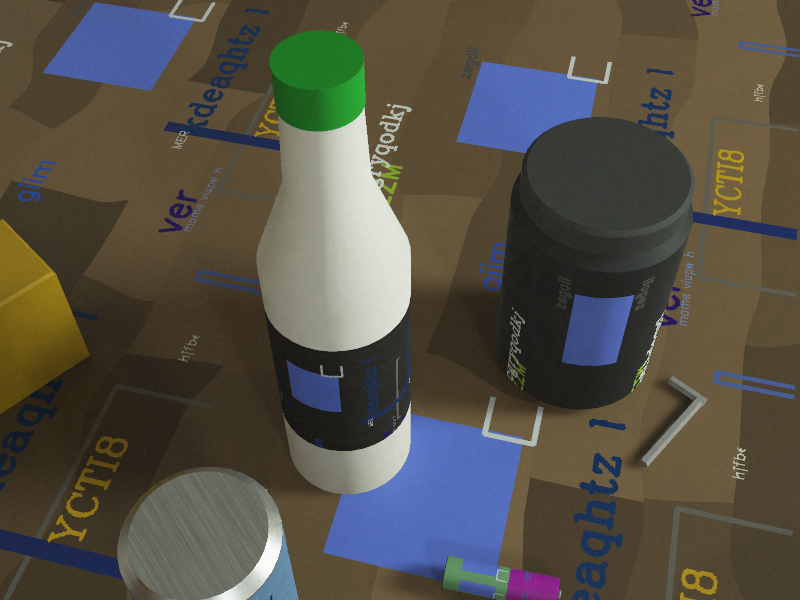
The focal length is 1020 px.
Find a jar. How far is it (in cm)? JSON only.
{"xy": [591, 259], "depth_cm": 42.4}
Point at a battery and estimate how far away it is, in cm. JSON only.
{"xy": [498, 581], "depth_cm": 44.0}
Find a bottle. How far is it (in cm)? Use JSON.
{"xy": [335, 276], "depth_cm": 36.7}
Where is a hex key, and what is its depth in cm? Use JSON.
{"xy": [676, 423], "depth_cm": 50.1}
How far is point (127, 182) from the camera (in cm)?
61.7
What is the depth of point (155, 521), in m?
0.328
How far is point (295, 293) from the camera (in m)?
0.374
